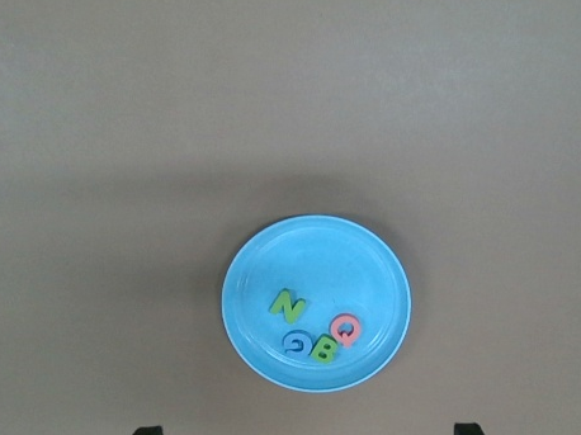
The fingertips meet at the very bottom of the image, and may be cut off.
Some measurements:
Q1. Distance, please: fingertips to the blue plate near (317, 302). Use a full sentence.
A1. The blue plate near (317, 302) is located 0.372 m from the end effector's fingertips.

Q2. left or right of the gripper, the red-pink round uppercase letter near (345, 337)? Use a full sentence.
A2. The lateral correction needed for the red-pink round uppercase letter near (345, 337) is to the right.

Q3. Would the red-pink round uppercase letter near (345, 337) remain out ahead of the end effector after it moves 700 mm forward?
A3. No

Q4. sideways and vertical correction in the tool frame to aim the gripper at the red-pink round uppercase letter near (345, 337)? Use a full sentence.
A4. To center the red-pink round uppercase letter near (345, 337) on the tool axis, the gripper moves 0.019 m right and 0.075 m down.

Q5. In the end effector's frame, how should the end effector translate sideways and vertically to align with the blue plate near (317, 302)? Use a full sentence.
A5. To line the gripper up with the blue plate near (317, 302) in its own frame, it should move 0.011 m left and 0.035 m down.

